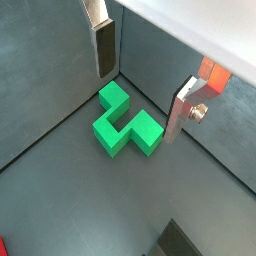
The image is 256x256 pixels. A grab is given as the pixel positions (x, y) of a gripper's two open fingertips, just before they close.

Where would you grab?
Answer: [[120, 125], [122, 162]]

